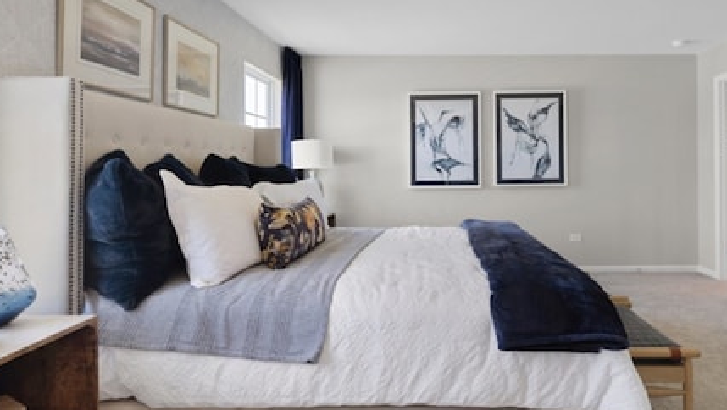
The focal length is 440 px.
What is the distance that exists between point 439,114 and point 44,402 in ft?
12.2

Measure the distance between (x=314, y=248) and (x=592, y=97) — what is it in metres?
3.54

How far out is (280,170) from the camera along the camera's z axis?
10.3 feet

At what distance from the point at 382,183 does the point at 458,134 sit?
97 centimetres

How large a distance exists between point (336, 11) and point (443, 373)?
2.79 m

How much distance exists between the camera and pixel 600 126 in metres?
4.24

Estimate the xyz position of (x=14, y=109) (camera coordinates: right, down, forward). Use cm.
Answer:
(-121, -35, 176)

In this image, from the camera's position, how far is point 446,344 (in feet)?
4.77

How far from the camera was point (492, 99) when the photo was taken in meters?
4.39

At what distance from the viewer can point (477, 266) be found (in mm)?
1849

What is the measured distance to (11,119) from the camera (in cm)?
177

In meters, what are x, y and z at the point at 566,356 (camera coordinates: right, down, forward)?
(0.67, 0.49, 1.38)

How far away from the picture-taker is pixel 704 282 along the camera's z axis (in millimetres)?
3774

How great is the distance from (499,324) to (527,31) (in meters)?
3.06

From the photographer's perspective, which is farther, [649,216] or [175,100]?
[649,216]

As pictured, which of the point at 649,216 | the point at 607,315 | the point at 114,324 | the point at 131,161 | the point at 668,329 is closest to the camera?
the point at 607,315

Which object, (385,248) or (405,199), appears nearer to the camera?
(385,248)

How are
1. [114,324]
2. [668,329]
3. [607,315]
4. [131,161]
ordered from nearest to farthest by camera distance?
[607,315] → [114,324] → [131,161] → [668,329]

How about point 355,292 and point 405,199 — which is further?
point 405,199

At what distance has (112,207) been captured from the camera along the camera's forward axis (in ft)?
5.59

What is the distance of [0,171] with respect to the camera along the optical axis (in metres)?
1.79

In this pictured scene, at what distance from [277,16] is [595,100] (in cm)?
324

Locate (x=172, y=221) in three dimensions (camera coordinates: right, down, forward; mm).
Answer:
(-717, 51, 1862)
